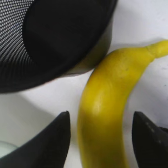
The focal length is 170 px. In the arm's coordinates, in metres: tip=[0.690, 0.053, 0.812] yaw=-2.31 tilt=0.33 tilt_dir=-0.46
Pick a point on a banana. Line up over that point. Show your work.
Banana: at (108, 98)
Going straight down, the gripper lands at: (101, 128)
Error right in the image ≈ 0.004 m
Error up in the image ≈ 0.020 m
Image right, in the arm's axes = (cos(yaw), sin(yaw)) = (cos(-2.31), sin(-2.31)) = (-0.674, -0.739)
Image up, in the arm's axes = (-sin(yaw), cos(yaw)) = (0.739, -0.674)
Move = error right × image right + error up × image up = 0.004 × (-0.674, -0.739) + 0.020 × (0.739, -0.674) = (0.012, -0.016) m
New position = tip + move = (0.690, 0.053) + (0.012, -0.016) = (0.702, 0.037) m
Length of the move = √(0.012² + (-0.016)²) = 0.02000 m
Lined up already (within 0.02 m)? 0.02000 ≥ 0.02, so no
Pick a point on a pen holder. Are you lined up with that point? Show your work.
Pen holder: at (38, 38)
Going straight down, the gripper lands at: (101, 128)
Error right in the image ≈ -0.058 m
Error up in the image ≈ 0.066 m
Image right, in the arm's axes = (cos(yaw), sin(yaw)) = (cos(-2.31), sin(-2.31)) = (-0.674, -0.739)
Image up, in the arm's axes = (-sin(yaw), cos(yaw)) = (0.739, -0.674)
Move = error right × image right + error up × image up = -0.058 × (-0.674, -0.739) + 0.066 × (0.739, -0.674) = (0.088, -0.002) m
New position = tip + move = (0.690, 0.053) + (0.088, -0.002) = (0.778, 0.051) m
Length of the move = √(0.088² + (-0.002)²) = 0.088 m
Lined up (within 0.02 m)? 0.088 ≥ 0.02, so no
